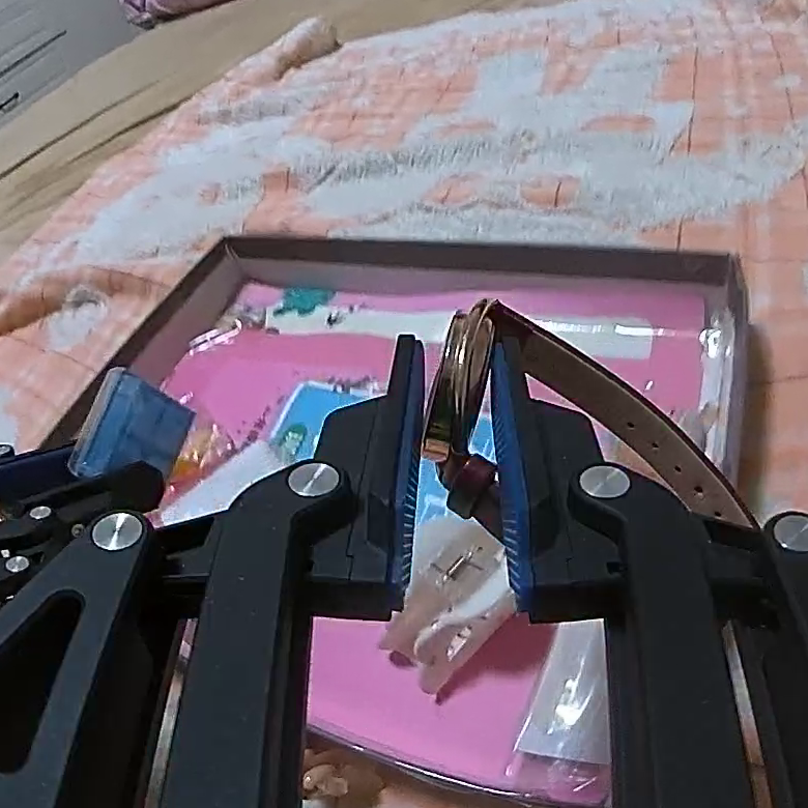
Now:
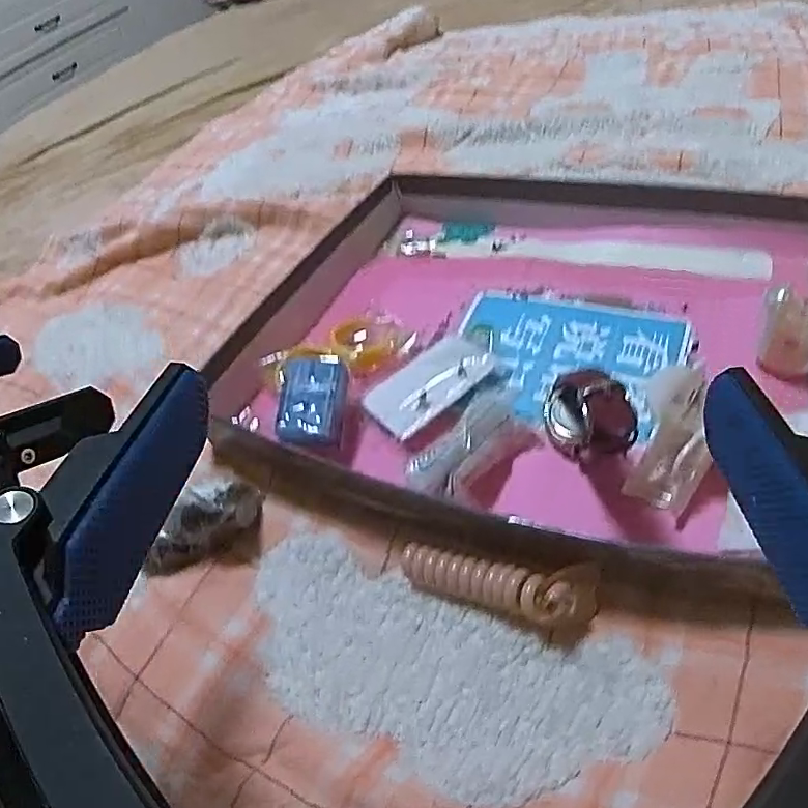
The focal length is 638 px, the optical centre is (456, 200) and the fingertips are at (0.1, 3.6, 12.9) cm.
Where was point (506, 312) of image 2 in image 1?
[324, 408]
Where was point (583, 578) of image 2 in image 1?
[352, 760]
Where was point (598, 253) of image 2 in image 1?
[439, 327]
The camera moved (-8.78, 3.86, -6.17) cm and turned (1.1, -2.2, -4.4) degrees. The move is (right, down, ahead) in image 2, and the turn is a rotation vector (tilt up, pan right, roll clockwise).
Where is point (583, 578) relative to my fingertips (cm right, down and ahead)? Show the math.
Same point in image 1: (352, 760)
Lens distortion: too large to triangulate
Depth by eye ≈ 20.0 cm
Right of the camera ≈ 4.6 cm
Down from the camera ≈ 13.8 cm
From the fingertips = (right, down, depth) − fingertips = (4.6, 13.8, 20.0) − (0.1, 3.6, 12.9) = (4.5, 10.2, 7.1) cm
Between the fingers? no
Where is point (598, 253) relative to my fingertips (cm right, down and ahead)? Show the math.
Same point in image 1: (439, 327)
Lens distortion: small
Corrected for the turn = (439, 327) rotated by (-1.1, 2.2, 4.4) degrees = (453, 339)
Disparity in x = 453 − 598 = -145 px
Pixels from centre = 453 − 456 = -3 px
Depth = (focal length × move right − pixels from centre × move ahead) ÷ disparity = (638 × (-8.78) − (-3) × (-6.17)) ÷ (-145) = (-5601.64 − 18.51) ÷ (-145) = -5620.15 ÷ (-145) = 38.8 cm
Right of the camera ≈ 8.8 cm
Down from the camera ≈ 3.3 cm
From the fingertips = (right, down, depth) − fingertips = (8.8, 3.3, 38.8) − (0.1, 3.6, 12.9) = (8.7, -0.3, 25.9) cm
Between the fingers? no
